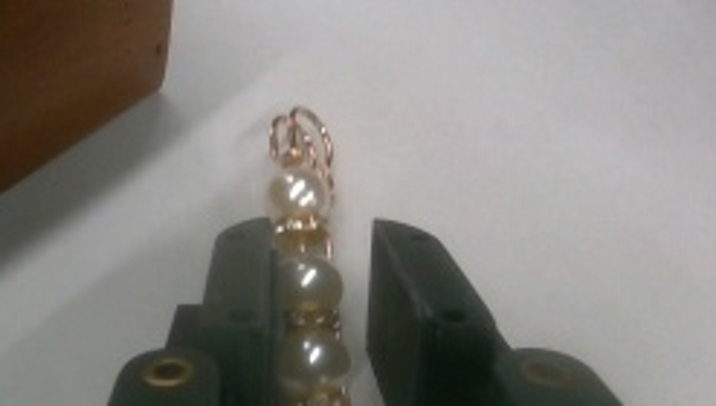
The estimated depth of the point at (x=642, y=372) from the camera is 13.1 centimeters.
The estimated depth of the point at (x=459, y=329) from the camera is 7.2 centimeters.
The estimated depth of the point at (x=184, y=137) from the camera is 12.2 centimeters.
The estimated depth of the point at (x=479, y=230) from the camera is 13.5 centimeters.
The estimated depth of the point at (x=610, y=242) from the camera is 14.5 centimeters.
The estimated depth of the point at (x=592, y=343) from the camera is 13.1 centimeters.
